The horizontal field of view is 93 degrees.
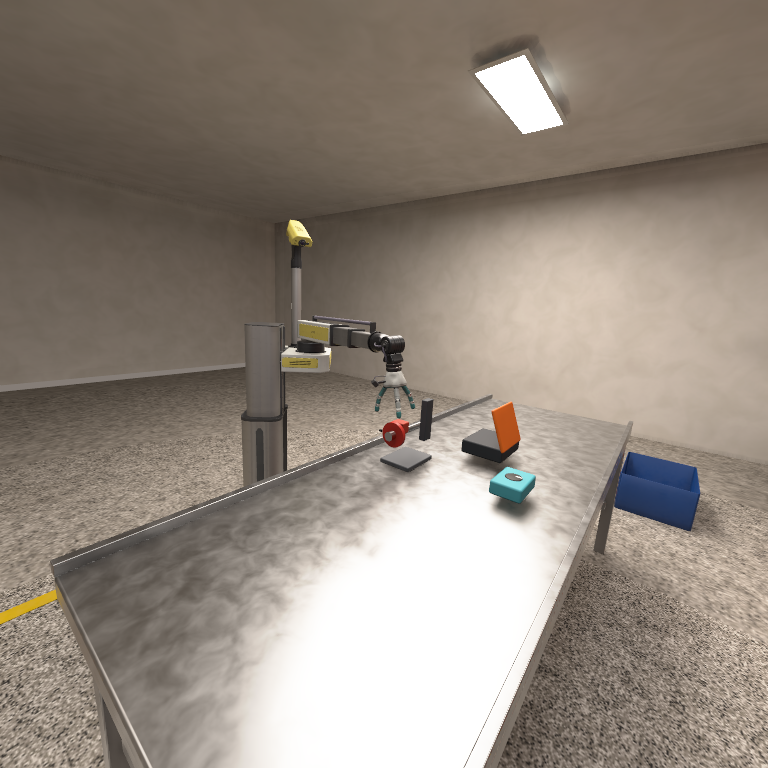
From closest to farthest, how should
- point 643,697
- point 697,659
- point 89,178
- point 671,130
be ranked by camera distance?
point 643,697 < point 697,659 < point 671,130 < point 89,178

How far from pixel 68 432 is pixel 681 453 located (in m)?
6.793

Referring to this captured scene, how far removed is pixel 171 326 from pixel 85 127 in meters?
3.704

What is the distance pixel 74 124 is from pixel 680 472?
711.9cm

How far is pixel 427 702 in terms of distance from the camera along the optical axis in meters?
0.593

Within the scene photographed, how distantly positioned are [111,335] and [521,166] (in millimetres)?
7172

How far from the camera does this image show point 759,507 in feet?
9.922

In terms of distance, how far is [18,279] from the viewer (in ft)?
18.025

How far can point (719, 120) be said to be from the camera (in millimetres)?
3315

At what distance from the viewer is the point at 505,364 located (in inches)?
221.61

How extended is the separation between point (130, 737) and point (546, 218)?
19.340 feet

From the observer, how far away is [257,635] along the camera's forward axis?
27.40 inches

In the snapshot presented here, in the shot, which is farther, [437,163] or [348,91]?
[437,163]

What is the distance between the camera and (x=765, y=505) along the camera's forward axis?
10.051ft

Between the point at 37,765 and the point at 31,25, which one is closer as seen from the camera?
the point at 37,765

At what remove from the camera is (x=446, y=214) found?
5.913 meters

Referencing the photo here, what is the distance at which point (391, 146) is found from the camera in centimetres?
420.8

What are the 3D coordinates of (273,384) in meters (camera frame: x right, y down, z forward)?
(-0.548, 0.002, 1.796)

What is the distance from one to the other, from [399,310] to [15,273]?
5.987m

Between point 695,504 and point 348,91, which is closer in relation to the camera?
point 695,504

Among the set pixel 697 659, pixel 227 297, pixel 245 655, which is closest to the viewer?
pixel 245 655

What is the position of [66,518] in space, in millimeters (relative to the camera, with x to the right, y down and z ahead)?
(-2094, 887, 2389)

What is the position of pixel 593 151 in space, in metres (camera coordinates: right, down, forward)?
(2.350, -2.608, 4.063)
